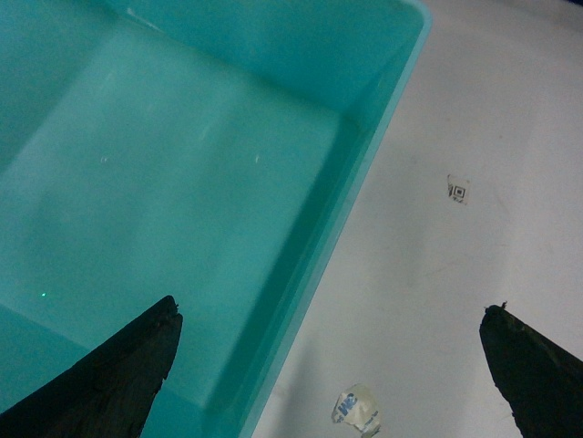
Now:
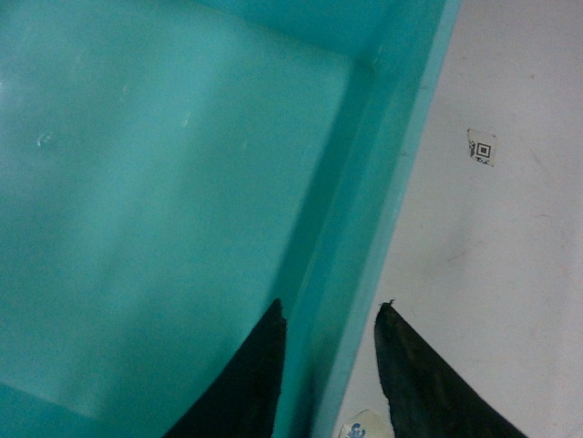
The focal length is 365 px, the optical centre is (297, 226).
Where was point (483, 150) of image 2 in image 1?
[459, 191]
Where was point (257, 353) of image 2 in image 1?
on the gripper
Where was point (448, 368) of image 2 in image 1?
on the gripper
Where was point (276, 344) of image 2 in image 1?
on the gripper
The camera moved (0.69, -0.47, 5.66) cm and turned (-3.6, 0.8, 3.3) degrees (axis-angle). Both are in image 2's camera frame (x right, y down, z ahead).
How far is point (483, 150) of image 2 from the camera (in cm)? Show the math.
In image 1: (459, 191)
Lens distortion: small
Corrected for the turn = (459, 191) rotated by (3.6, -0.8, -3.3) degrees = (451, 159)
Parallax in x = 451 - 483 = -32 px
Pixels from centre = 451 - 297 = 154 px
Depth = (focal length * move right - pixels from centre * move ahead) / parallax = (365 * 0.69 - 154 * 5.66) / (-32) = (251.85 - 871.64) / (-32) = -619.79 / (-32) = 19.4 cm
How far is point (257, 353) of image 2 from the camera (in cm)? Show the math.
In image 1: it moves with the camera, so can't triangulate
Estimated depth ≈ 7.7 cm
